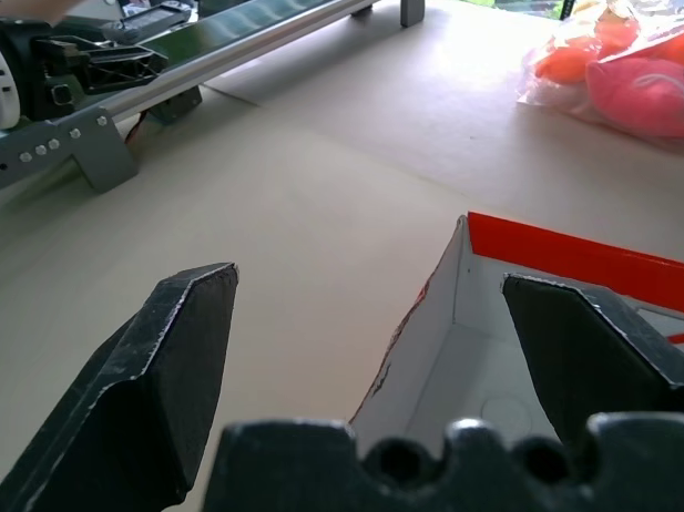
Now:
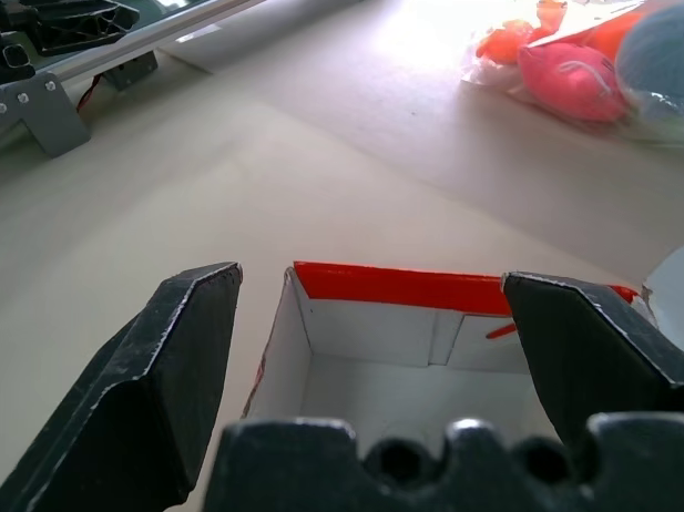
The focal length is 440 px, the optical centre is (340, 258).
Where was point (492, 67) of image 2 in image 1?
[551, 87]
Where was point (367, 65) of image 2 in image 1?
[416, 92]
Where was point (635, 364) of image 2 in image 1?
on the gripper
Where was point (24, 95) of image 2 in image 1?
[77, 131]
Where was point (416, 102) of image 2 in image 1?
[472, 126]
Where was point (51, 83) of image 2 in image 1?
[102, 118]
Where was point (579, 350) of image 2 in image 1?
on the gripper
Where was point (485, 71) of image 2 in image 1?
[543, 91]
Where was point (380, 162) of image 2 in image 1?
[442, 188]
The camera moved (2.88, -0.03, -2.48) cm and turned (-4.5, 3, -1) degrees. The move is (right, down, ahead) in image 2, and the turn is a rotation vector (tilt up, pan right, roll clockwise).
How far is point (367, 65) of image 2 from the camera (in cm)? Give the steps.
Same point in image 1: (416, 92)
Lens distortion: small
Corrected for the turn = (416, 92) rotated by (4.5, -3, 1) degrees = (398, 54)
Disparity in x = 398 - 367 = 31 px
Pixels from centre = 398 - 340 = 58 px
Depth = (focal length * move right - pixels from centre * move ahead) / disparity = (440 * 2.88 - 58 * (-2.48)) / 31 = (1267.2 - (-143.84)) / 31 = 1411.04 / 31 = 45.5 cm
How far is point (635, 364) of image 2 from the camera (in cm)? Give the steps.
Same point in image 1: it moves with the camera, so can't triangulate
Depth by eye: about 6.2 cm
